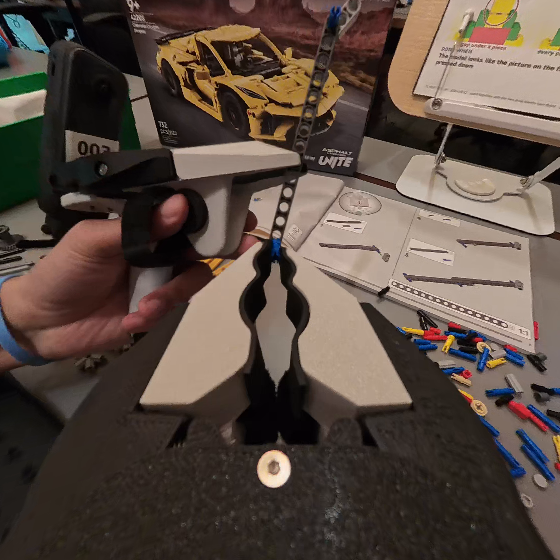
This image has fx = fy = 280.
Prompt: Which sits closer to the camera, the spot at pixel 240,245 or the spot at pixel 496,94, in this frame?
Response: the spot at pixel 240,245

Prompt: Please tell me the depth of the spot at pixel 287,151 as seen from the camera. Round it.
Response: about 0.14 m

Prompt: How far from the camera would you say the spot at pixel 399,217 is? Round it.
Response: about 0.40 m

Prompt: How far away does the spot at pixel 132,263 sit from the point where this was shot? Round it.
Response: about 0.15 m

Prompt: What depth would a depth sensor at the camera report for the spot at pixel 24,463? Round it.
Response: about 0.19 m

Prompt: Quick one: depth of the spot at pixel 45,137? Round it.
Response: about 0.18 m

